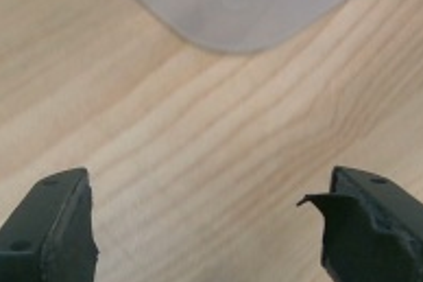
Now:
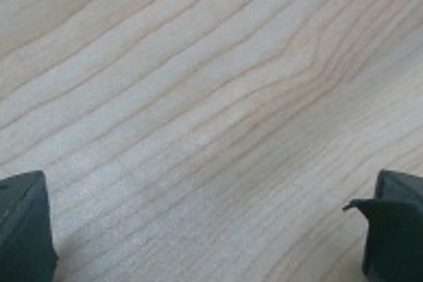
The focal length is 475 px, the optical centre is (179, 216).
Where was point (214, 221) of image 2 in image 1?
[256, 256]
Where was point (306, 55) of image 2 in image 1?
[327, 115]
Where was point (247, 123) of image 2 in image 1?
[280, 174]
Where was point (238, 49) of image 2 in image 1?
[272, 111]
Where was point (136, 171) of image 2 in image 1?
[193, 216]
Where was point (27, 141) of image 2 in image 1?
[107, 192]
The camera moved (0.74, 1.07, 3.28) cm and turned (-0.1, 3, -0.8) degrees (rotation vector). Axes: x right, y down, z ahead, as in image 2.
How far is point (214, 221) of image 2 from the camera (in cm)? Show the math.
Same point in image 1: (256, 256)
Lens distortion: small
Corrected for the turn = (256, 256) rotated by (0.1, -3, 0.8) degrees = (230, 256)
Shift in y = 256 - 221 = 35 px
Pixels from centre = 256 - 216 = 40 px
Depth = (focal length · move down - pixels from centre · move ahead) / shift = (475 · 1.07 - 40 · 3.28) / 35 = (508.25 - 131.2) / 35 = 377.05 / 35 = 10.8 cm
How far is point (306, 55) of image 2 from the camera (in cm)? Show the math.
Same point in image 1: (327, 115)
Lens distortion: small
Corrected for the turn = (327, 115) rotated by (0.1, -3, 0.8) degrees = (302, 118)
Shift in y = 118 - 55 = 63 px
Pixels from centre = 118 - 216 = -98 px
Depth = (focal length · move down - pixels from centre · move ahead) / shift = (475 · 1.07 - (-98) · 3.28) / 63 = (508.25 - (-321.44)) / 63 = 829.69 / 63 = 13.2 cm
